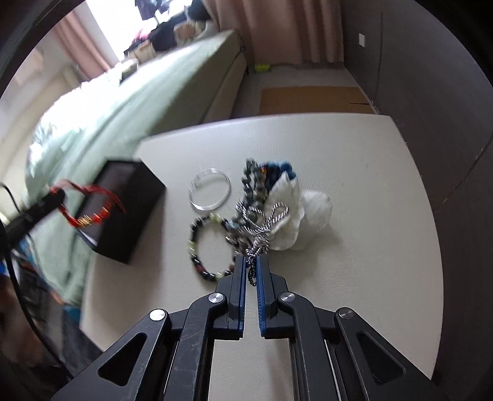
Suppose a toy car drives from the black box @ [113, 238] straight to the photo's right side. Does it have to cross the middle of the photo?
yes
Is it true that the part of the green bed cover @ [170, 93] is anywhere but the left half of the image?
no
